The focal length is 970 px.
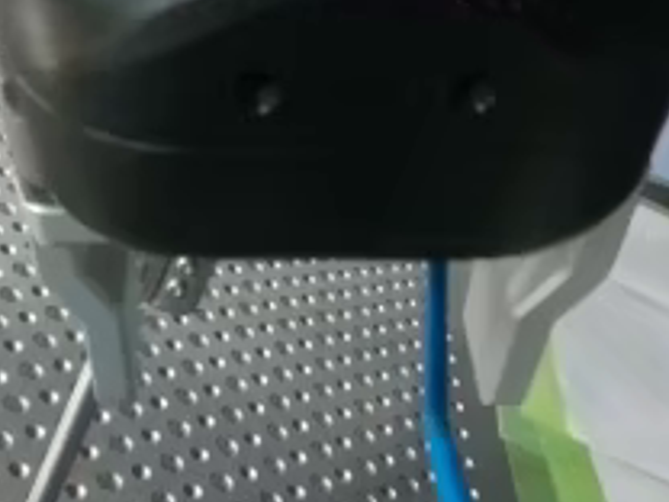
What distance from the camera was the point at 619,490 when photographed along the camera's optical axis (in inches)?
18.72

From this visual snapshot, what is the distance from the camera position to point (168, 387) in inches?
14.99

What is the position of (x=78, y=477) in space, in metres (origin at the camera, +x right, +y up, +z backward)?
(-0.086, -0.077, -0.320)

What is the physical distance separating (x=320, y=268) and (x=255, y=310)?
7.1 cm

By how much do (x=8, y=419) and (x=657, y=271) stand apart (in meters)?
0.588

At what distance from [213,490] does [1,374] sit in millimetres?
88

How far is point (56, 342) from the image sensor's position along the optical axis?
1.224 feet

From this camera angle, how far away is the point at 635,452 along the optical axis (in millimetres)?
516

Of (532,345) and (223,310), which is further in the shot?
(223,310)

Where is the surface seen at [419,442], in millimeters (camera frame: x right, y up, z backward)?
(38, -84, -430)

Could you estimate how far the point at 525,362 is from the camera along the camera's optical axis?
16.7cm

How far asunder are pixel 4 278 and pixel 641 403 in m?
0.368

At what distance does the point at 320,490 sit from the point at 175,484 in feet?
0.201

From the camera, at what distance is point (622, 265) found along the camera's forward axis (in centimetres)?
75.9

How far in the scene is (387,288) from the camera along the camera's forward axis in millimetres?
538

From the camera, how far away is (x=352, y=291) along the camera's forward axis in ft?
1.693

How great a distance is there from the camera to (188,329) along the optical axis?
0.420m

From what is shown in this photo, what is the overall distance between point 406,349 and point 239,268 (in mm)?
93

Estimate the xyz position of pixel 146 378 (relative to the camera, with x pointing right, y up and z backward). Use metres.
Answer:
(-0.075, -0.050, -0.382)

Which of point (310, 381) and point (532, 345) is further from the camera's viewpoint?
point (310, 381)
